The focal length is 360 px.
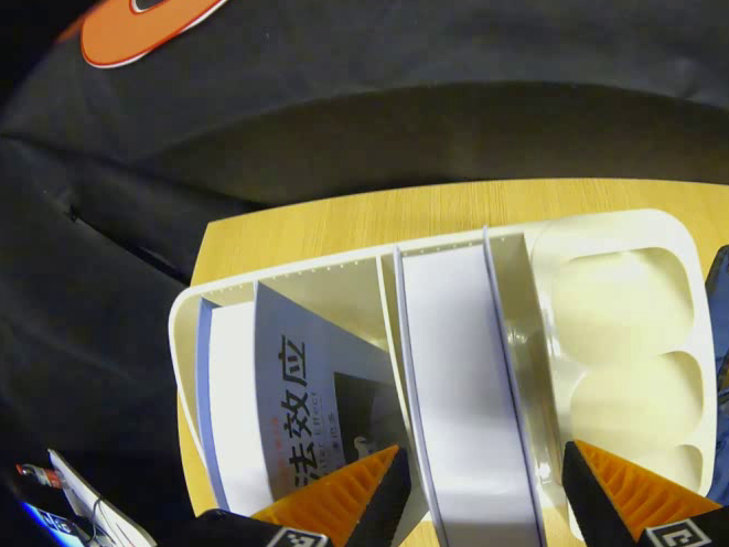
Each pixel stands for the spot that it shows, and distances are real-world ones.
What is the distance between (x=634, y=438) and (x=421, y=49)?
0.33 metres

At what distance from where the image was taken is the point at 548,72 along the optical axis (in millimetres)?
213

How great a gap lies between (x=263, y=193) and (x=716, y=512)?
18.92 inches

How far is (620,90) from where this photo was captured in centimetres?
20.3

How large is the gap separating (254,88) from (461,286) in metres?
0.30

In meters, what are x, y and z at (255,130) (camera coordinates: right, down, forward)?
(-0.124, -0.161, 0.320)

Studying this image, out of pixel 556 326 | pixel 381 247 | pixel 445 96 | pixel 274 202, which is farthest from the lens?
pixel 274 202

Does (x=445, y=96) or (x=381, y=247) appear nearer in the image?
(x=381, y=247)

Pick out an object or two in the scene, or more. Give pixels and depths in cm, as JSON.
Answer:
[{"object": "thick white book", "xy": [468, 399], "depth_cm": 9.1}, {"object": "grey-covered book", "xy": [297, 399], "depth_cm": 12.6}, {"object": "white bookshelf", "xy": [622, 234], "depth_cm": 12.9}]

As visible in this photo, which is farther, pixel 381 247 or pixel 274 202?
pixel 274 202

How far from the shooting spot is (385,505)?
98 mm

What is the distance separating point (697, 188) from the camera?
0.27m

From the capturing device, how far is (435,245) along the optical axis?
0.16 metres

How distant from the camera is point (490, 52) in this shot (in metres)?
0.21

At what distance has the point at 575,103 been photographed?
23.3 cm

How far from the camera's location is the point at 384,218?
0.38 metres

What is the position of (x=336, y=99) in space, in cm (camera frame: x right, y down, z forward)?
(-3.8, -17.3, 28.0)
